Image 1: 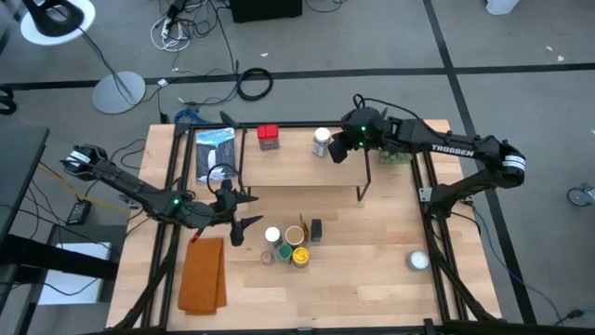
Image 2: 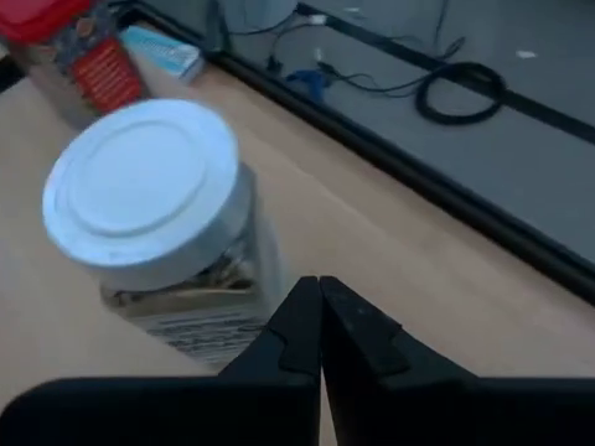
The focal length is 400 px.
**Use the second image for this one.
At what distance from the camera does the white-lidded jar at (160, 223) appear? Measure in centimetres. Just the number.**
7.6

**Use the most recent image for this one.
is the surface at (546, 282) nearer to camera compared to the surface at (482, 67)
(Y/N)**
Y

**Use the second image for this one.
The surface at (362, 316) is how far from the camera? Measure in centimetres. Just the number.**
7.9

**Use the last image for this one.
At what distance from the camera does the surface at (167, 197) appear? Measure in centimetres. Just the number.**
7.9

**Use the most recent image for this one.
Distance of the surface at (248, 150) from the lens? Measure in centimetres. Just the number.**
22.4

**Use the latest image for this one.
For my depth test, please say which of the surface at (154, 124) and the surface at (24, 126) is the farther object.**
surface at (24, 126)

